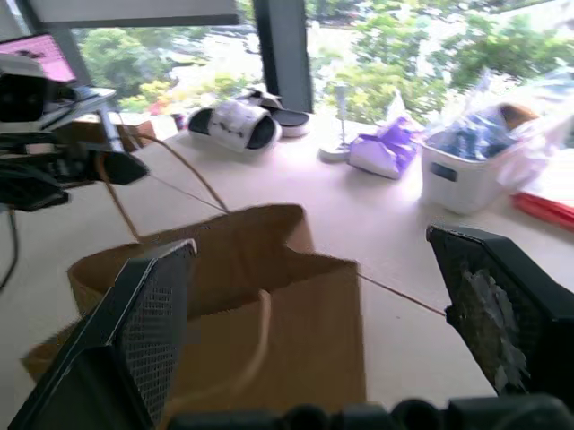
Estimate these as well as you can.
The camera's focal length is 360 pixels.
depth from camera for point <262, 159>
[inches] 26.5
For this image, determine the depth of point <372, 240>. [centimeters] 45.1
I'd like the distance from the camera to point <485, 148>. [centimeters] 45.9
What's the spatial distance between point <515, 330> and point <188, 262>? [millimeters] 80
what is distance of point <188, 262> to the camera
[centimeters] 10.3
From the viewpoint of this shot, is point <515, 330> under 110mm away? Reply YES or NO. YES
